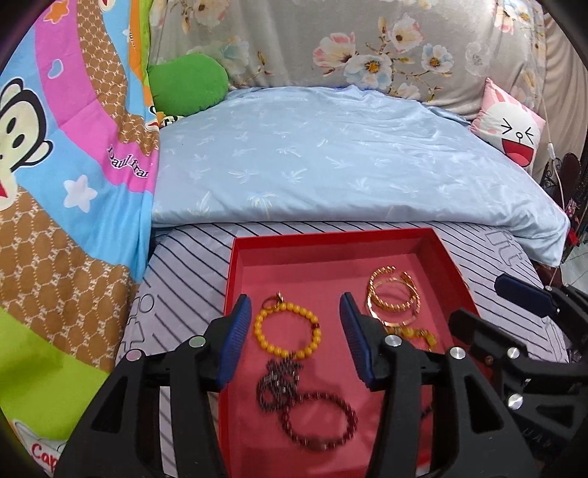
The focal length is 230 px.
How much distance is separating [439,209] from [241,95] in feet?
2.741

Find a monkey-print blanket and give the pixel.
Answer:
(55,147)

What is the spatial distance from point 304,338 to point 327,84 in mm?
995

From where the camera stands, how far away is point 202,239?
29.8 centimetres

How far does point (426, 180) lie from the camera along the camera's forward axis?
351 millimetres

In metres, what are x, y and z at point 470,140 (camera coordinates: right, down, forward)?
(0.667, -0.373, 0.601)

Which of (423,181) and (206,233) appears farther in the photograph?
(423,181)

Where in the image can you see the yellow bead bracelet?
(287,333)

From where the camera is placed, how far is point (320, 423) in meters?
0.147

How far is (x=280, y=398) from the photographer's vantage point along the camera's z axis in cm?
15.9

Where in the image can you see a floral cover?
(368, 44)

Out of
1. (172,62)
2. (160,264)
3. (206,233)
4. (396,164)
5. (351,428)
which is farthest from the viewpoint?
(172,62)

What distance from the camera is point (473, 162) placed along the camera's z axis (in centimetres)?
45.5

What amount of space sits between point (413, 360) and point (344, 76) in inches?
41.31

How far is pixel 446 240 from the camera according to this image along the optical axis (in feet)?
0.960

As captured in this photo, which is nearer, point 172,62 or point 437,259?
point 437,259

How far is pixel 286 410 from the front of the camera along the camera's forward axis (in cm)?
15.3

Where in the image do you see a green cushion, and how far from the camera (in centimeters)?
(187,83), 60.0 centimeters

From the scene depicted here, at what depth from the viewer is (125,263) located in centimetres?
24.1

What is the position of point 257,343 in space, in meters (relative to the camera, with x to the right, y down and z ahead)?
(-0.036, 0.102, 0.201)

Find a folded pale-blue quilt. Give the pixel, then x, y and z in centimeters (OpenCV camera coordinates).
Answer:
(331, 158), at (6.6, -14.5, 38.5)

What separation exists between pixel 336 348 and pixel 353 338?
0.415ft
